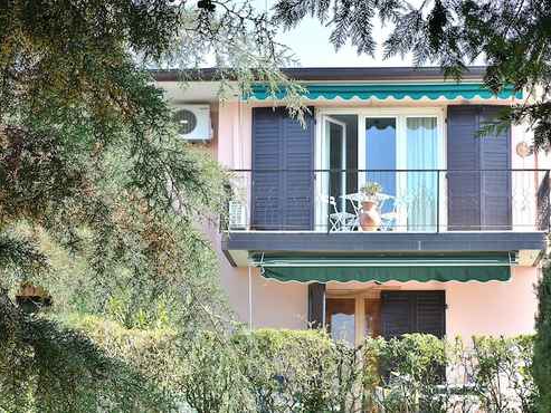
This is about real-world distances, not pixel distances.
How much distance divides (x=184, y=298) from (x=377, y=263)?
9.78 meters

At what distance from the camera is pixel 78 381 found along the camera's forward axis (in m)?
6.69

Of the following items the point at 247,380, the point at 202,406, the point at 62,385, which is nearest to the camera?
the point at 62,385

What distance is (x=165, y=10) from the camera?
456 cm

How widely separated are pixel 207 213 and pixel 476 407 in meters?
6.72

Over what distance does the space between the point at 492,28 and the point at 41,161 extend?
355 cm

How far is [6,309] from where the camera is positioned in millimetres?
6452

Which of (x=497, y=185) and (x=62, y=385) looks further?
(x=497, y=185)

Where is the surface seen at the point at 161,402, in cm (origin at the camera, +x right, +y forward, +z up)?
(-94, 801, -162)

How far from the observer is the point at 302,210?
19.4 metres

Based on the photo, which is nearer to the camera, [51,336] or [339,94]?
[51,336]

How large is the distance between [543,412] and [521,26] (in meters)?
7.65

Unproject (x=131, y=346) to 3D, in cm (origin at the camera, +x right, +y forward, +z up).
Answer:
(-194, 1309, -189)

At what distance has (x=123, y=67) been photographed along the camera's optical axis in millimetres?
5298

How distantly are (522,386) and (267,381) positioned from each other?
11.4 feet

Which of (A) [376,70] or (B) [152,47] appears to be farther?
(A) [376,70]

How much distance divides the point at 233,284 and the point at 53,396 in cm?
1369

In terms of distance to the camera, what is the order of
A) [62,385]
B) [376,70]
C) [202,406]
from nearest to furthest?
[62,385] → [202,406] → [376,70]

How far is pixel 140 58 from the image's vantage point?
5852 millimetres

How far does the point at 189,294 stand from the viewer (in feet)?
28.5

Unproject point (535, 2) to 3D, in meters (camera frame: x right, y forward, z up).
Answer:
(1.25, 4.60, 0.98)

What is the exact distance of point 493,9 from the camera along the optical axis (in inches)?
189

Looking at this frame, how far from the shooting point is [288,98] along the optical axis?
8.14 meters
